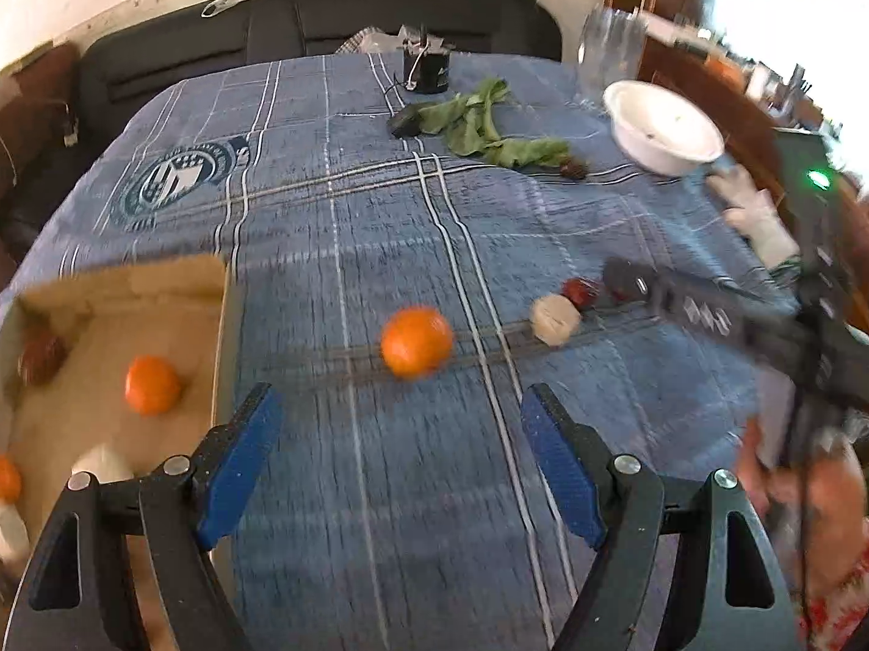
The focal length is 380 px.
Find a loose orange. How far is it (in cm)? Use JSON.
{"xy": [416, 341], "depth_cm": 17.3}
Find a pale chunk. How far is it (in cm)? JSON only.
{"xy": [553, 319], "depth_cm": 19.6}
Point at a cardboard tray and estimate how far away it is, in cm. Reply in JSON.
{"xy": [223, 327], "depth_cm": 16.5}
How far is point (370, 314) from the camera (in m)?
0.215
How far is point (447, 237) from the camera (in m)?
0.249
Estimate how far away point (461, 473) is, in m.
0.159
